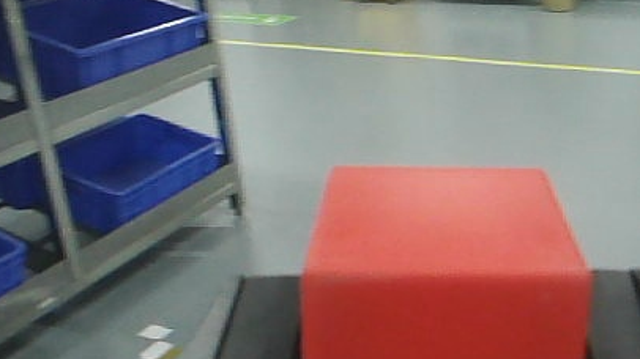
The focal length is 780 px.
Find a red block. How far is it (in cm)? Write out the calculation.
Position in the image: (446, 277)
Opposite edges: (303, 336), (585, 336)
Size in pixels = 585 - 303 = 282 px
Actual size ≈ 3.3 cm
Depth = focal length · actual size / size in pixels = 780 · 3.3 / 282 = 9.1 cm
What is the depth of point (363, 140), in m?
2.976
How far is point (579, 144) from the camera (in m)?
2.816
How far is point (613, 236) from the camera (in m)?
2.184
